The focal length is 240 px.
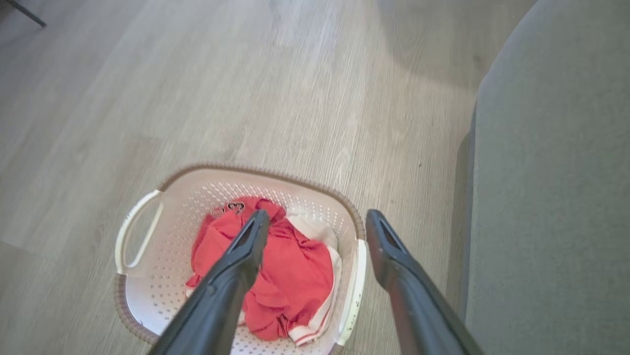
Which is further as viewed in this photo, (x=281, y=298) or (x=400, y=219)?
(x=400, y=219)

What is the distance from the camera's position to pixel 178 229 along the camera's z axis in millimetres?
375

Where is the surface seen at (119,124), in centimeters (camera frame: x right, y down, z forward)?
(-49.2, -13.2, 60.4)

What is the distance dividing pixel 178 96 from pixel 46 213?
1.315 feet

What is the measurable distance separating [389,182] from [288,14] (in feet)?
1.86

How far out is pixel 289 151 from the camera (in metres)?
0.52

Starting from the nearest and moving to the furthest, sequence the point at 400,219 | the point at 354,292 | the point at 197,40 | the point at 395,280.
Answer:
the point at 395,280, the point at 354,292, the point at 400,219, the point at 197,40

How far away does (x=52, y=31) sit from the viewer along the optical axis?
800 mm

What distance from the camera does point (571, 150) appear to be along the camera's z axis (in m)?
0.20

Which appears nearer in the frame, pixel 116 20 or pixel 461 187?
pixel 461 187

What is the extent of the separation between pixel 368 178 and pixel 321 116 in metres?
0.18

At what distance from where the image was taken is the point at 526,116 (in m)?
0.27

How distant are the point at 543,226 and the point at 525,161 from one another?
0.07 m

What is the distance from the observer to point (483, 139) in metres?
0.35

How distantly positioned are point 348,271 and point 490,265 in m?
0.17

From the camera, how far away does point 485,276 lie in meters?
0.28

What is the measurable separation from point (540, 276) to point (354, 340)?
0.29 metres

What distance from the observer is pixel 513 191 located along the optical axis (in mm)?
266

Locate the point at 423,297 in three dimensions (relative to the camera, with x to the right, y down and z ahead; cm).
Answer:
(3.0, 3.3, 6.6)

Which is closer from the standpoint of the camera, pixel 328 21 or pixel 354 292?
pixel 354 292

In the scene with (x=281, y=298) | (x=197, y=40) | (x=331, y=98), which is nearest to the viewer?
(x=281, y=298)

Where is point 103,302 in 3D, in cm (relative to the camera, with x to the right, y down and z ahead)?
(-39.0, 23.2, 43.6)

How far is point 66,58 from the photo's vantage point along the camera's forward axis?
731 mm
